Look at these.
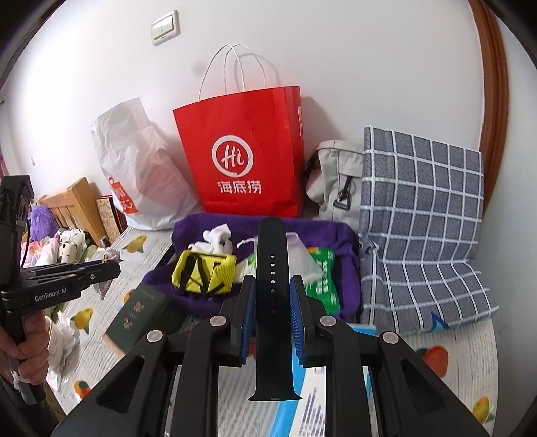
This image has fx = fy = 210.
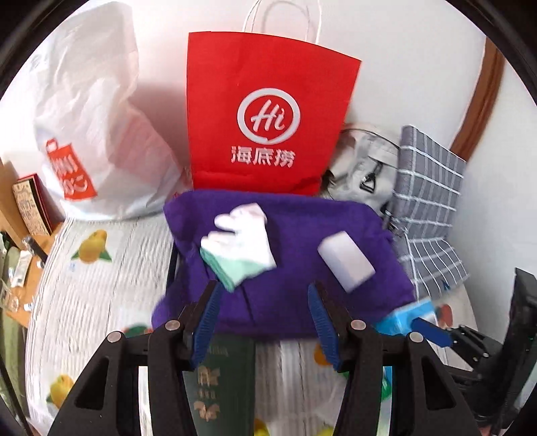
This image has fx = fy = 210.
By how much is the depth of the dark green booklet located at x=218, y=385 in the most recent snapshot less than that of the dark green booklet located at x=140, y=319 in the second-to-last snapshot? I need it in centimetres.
8.8 centimetres

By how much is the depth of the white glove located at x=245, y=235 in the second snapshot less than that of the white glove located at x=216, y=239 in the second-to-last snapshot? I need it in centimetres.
8.6 centimetres

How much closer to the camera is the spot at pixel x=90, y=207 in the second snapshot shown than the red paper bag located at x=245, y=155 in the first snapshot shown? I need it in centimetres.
13.1 centimetres

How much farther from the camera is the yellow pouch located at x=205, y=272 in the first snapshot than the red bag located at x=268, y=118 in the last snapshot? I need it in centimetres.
6.3 centimetres

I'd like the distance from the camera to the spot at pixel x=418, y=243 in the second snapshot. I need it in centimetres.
approximately 34.7 centimetres

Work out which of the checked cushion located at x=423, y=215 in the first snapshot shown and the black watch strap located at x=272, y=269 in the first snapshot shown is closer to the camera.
the black watch strap

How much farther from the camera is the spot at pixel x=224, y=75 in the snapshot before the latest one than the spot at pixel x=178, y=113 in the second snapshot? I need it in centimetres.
4.9 centimetres

